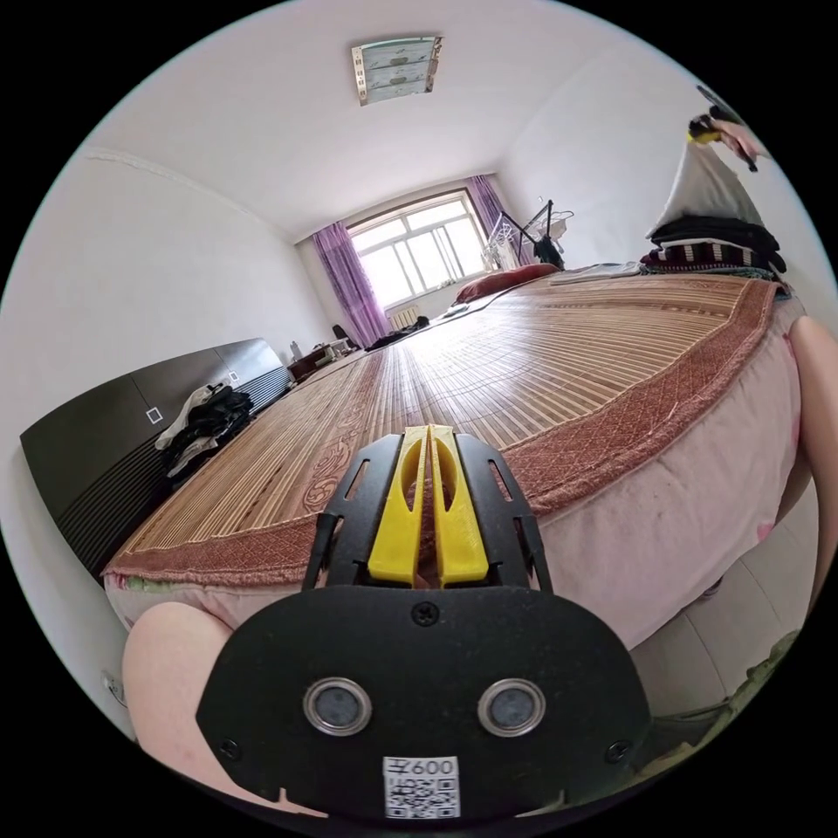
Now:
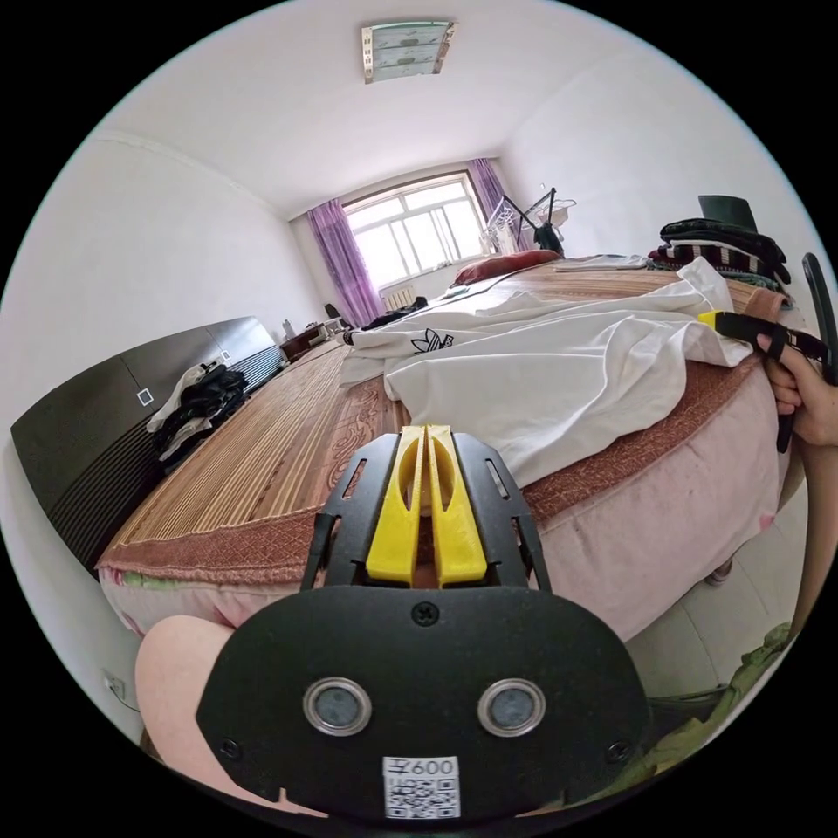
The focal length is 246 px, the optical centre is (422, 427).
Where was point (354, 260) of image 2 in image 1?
[360, 282]
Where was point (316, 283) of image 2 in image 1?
[323, 305]
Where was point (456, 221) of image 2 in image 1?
[457, 239]
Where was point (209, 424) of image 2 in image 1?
[215, 443]
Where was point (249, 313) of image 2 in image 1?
[257, 335]
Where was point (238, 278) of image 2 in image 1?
[246, 301]
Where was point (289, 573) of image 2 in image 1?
[259, 576]
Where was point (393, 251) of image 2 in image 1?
[397, 272]
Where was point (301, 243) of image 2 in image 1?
[308, 266]
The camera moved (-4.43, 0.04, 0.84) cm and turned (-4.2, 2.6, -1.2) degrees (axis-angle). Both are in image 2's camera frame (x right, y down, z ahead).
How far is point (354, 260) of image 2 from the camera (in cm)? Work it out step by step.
Match in image 1: (360, 282)
Lens distortion: too large to triangulate
Estimated depth: about 351.4 cm
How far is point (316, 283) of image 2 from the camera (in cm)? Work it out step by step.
Match in image 1: (323, 305)
Lens distortion: too large to triangulate
Estimated depth: about 365.9 cm
